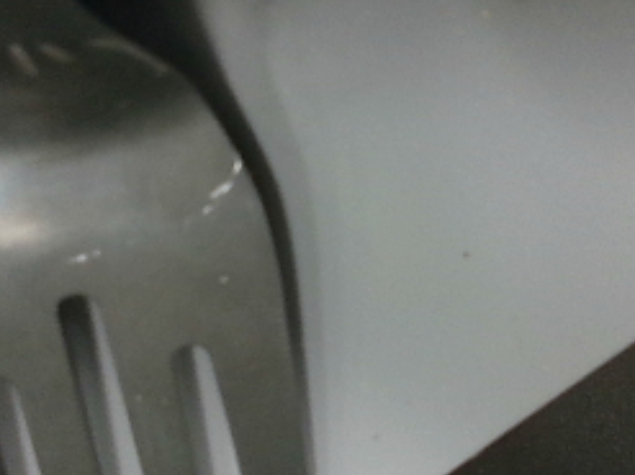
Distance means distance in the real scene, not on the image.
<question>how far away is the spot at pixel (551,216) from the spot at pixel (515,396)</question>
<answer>Approx. 2.3cm</answer>
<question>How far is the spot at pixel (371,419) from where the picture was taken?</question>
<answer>Approx. 9.6cm</answer>
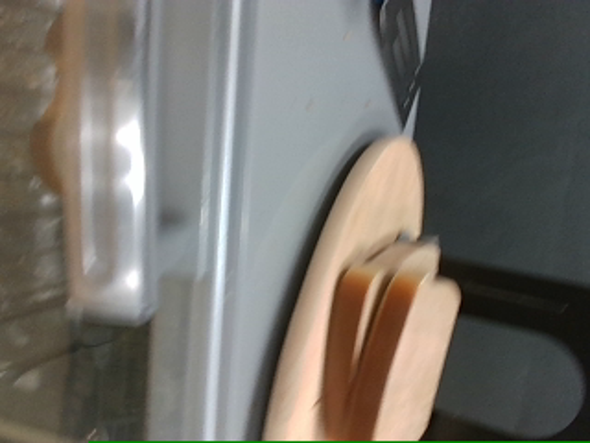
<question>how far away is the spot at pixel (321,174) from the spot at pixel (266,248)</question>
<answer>Approx. 4.7cm</answer>
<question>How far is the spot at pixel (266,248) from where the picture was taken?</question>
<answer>Approx. 21.0cm</answer>
